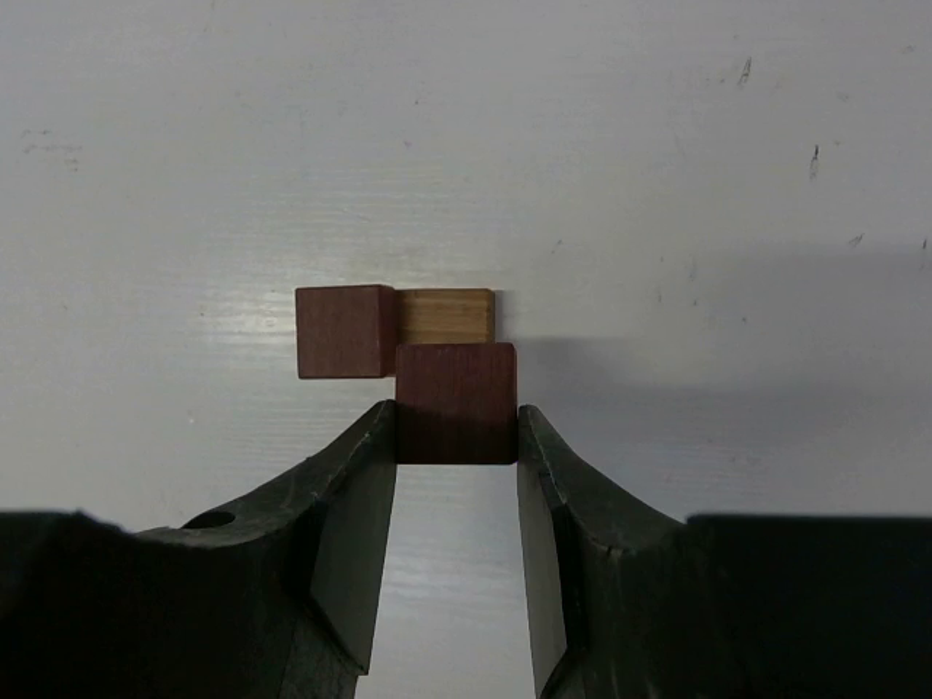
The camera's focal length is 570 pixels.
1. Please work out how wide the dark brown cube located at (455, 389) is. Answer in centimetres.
Probably around 3.0 cm.
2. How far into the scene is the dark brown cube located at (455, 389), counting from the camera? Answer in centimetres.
About 14.4 cm from the camera.
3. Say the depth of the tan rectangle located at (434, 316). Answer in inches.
Depth: 7.6 in.
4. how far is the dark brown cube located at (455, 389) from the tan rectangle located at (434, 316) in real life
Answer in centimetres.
approx 5.3 cm
